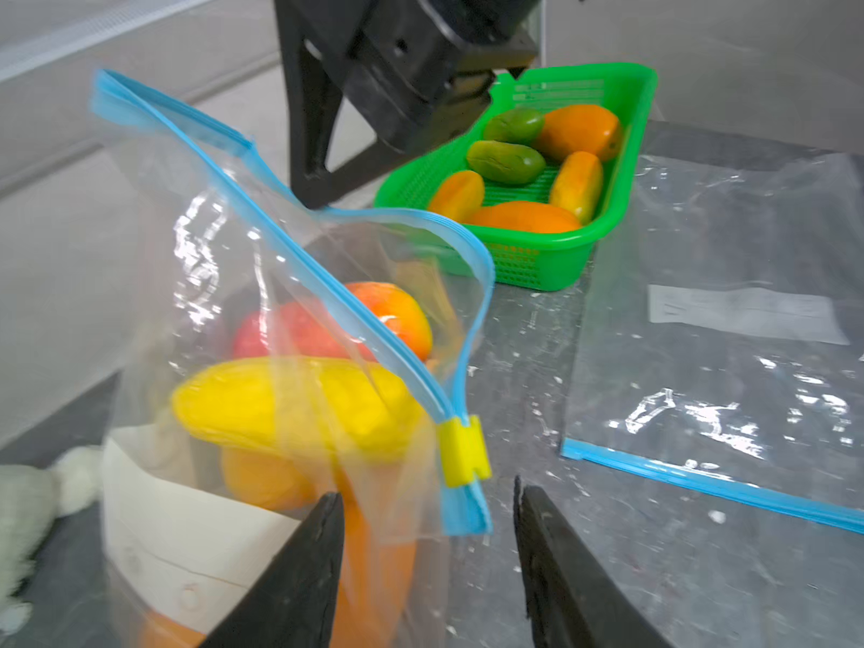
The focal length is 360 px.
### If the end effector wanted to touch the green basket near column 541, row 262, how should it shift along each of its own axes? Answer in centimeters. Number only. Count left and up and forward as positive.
(-10.6, -3.0, 26.7)

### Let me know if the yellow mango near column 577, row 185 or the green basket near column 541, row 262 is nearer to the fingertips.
green basket

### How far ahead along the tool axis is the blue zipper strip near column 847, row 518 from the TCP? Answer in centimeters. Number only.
8.4

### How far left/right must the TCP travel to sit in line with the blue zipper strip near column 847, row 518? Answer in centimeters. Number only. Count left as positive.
-25.9

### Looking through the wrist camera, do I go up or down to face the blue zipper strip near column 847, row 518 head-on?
down

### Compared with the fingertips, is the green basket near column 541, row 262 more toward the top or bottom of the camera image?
top

